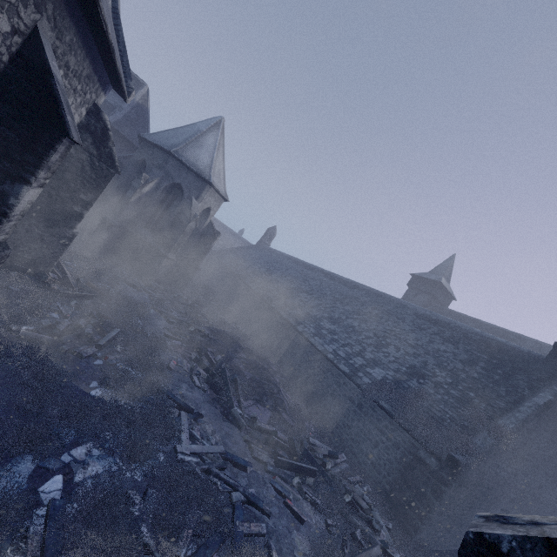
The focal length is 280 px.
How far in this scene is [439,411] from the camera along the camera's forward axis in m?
11.3

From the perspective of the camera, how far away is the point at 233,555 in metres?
4.80

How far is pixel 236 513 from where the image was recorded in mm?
5895

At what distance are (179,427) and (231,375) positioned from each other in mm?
4367

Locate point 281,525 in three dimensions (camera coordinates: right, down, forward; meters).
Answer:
(0.07, 5.74, 6.48)

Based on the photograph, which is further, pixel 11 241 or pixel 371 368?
pixel 371 368

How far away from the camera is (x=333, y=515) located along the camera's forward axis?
7844 millimetres

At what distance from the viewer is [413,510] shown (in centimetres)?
912

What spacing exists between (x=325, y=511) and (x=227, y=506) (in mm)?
3138

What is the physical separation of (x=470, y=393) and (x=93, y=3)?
54.4 ft

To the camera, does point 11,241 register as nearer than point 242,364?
Yes

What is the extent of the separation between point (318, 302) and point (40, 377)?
19.1 metres

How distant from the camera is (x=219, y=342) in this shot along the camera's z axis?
13648 mm

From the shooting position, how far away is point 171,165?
16.6 metres

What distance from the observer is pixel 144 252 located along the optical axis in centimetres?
1733

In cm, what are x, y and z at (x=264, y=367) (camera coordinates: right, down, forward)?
(-74, 462, 1443)

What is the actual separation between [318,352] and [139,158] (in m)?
16.0

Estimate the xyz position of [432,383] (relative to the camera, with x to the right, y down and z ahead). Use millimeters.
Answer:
(7084, 4836, 12844)

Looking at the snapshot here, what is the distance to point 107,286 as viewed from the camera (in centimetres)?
1312

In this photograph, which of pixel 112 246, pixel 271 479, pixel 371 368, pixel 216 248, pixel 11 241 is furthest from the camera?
pixel 216 248

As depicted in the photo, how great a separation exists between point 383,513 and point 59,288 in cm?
1350

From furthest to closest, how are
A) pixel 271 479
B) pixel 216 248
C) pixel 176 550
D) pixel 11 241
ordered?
pixel 216 248, pixel 11 241, pixel 271 479, pixel 176 550

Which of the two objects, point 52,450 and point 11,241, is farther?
point 11,241
